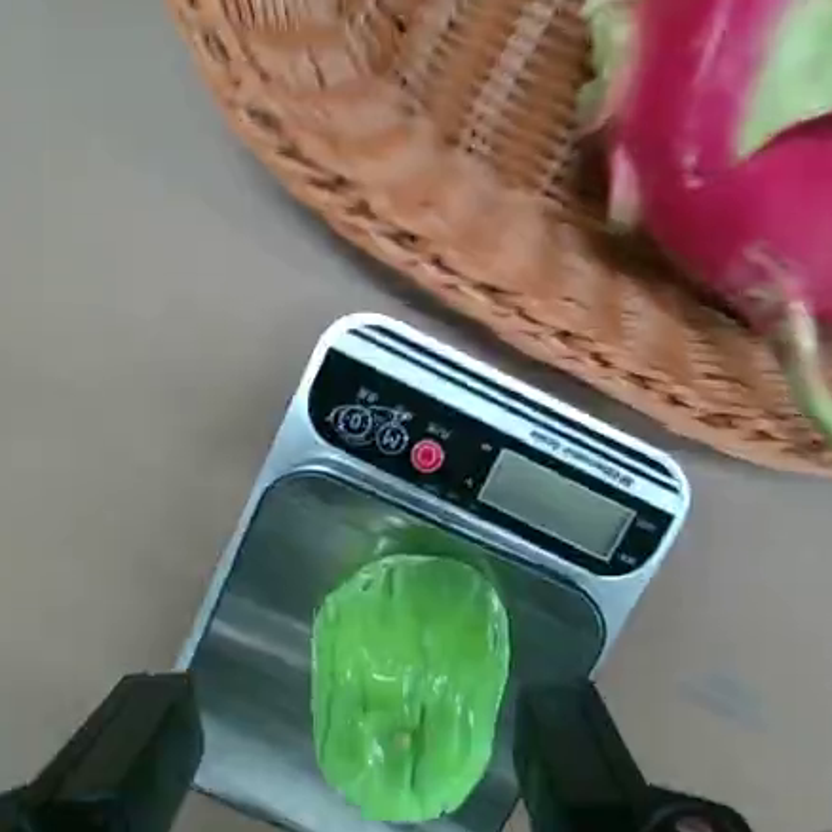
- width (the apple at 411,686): 0.058 meters.
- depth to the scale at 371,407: 0.265 meters.
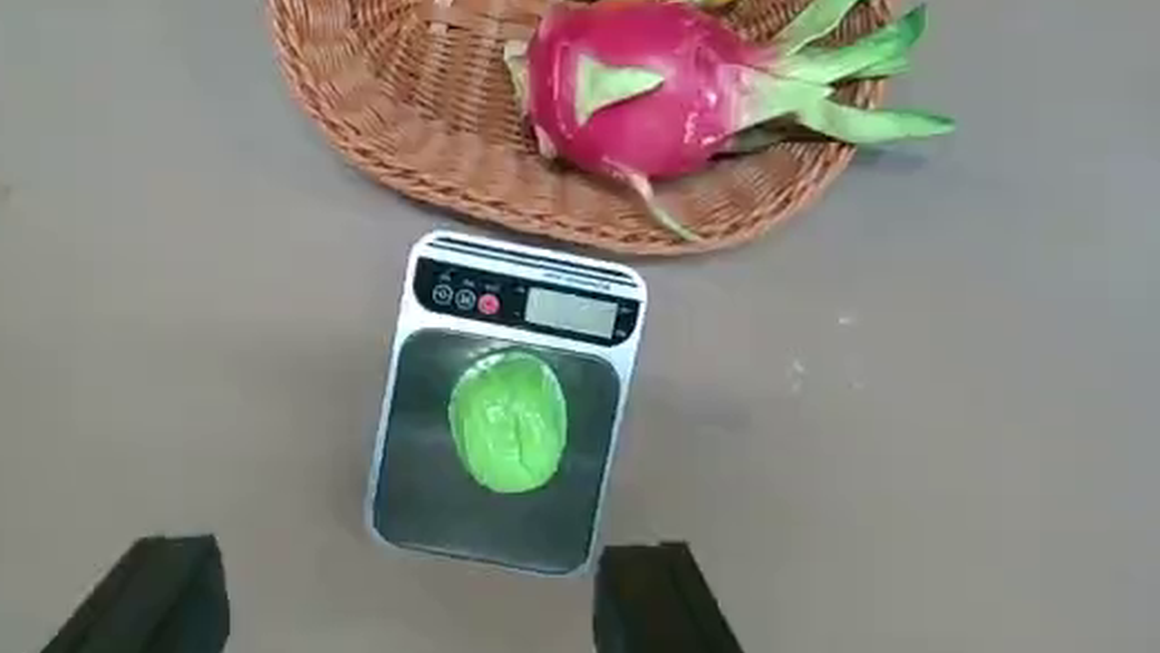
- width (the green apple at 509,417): 0.064 meters.
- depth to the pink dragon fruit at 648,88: 0.401 meters.
